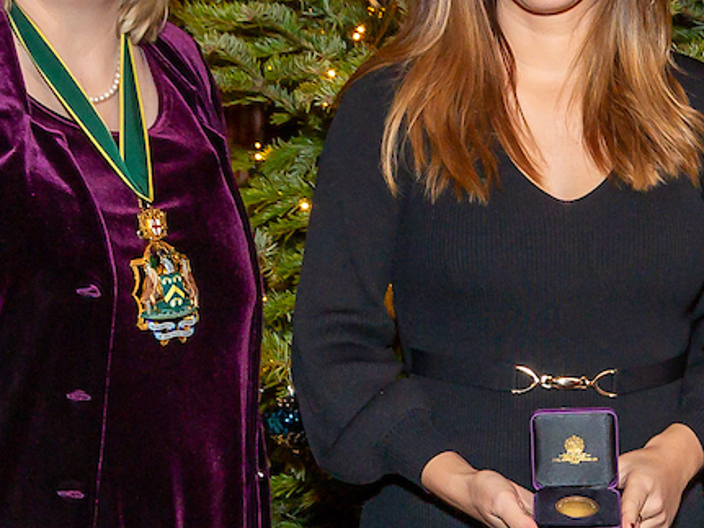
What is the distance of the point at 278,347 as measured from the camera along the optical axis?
2371 millimetres

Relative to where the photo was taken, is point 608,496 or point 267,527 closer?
point 608,496

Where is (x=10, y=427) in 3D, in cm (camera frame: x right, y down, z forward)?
(-36, 17, 169)

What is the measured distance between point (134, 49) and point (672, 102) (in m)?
0.65

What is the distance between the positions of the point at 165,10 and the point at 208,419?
0.52 meters

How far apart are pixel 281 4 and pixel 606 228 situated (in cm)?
96

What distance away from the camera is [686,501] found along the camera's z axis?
5.71ft

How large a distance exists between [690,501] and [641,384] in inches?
5.9

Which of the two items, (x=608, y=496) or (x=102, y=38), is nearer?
(x=608, y=496)

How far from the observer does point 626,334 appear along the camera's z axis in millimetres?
1709

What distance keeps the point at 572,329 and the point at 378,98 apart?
339mm

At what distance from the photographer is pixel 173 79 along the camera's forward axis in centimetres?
196

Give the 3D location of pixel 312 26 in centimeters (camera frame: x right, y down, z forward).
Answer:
(-6, -38, 250)

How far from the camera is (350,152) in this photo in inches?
68.2

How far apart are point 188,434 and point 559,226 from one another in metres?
0.48

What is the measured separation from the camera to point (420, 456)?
1643mm

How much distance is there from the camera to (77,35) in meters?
1.83

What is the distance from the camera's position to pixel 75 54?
183cm

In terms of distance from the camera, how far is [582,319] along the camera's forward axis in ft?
5.56

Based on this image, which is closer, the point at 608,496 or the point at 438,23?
the point at 608,496

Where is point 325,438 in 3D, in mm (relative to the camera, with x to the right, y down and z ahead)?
(-27, 189, 1701)
